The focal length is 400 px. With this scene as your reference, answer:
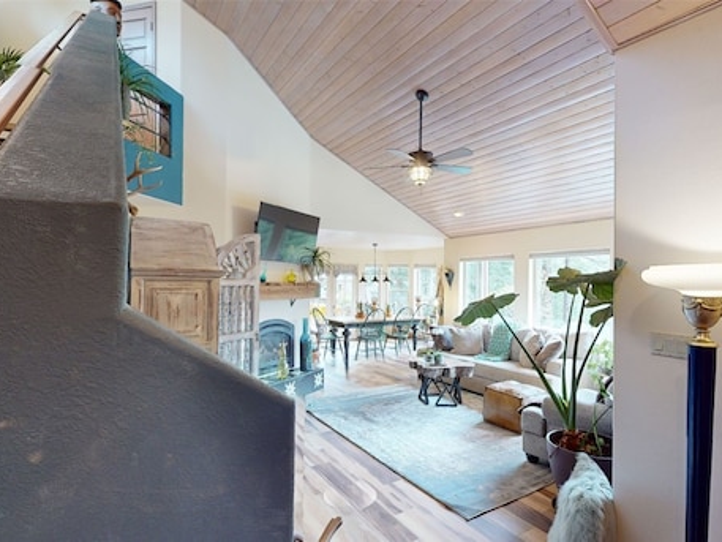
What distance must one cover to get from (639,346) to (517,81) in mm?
2760

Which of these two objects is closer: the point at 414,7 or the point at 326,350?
the point at 414,7

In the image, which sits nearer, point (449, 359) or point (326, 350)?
point (449, 359)

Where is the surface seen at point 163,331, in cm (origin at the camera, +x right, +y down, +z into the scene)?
(-22, 7, 48)

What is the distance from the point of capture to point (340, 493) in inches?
121

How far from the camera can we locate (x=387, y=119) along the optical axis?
4.94m

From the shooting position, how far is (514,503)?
9.39 feet

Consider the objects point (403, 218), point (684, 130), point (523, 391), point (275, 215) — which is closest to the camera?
point (684, 130)

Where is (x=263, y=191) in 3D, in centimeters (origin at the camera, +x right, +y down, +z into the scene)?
(-128, -106, 549)

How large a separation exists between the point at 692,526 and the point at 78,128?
2.25 m

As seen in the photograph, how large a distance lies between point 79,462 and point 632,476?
2.42 m

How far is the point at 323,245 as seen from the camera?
9.06 m

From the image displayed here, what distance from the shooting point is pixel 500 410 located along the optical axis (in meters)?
4.24

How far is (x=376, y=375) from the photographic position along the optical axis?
6.54 metres

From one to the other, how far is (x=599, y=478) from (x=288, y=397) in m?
2.36

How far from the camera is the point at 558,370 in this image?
196 inches

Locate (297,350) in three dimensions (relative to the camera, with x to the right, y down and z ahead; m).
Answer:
(-0.85, 1.10, 5.66)

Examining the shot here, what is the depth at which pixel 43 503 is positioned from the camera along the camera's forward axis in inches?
17.3

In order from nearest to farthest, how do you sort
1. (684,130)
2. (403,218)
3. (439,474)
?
(684,130)
(439,474)
(403,218)

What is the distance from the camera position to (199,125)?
188 inches

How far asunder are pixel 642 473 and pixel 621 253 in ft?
3.66

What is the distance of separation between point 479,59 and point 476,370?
13.2 ft

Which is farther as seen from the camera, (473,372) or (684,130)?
(473,372)
